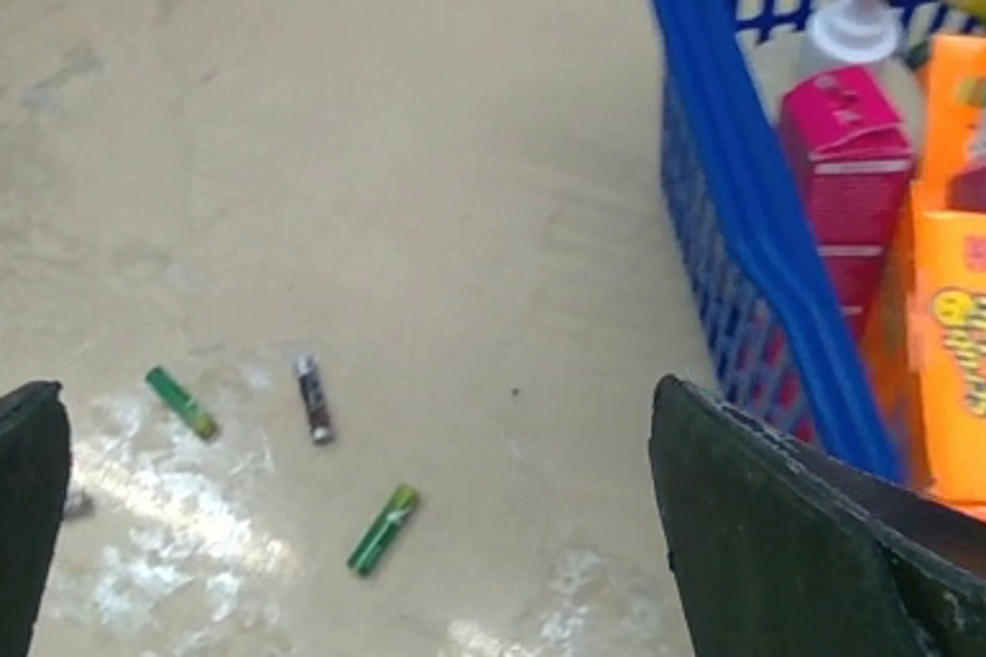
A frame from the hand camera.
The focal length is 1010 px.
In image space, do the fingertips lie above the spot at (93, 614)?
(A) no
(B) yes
B
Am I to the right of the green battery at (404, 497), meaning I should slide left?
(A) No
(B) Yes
A
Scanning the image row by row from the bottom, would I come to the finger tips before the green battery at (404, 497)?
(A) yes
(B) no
B
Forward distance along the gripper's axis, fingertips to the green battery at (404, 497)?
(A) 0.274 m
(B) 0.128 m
B
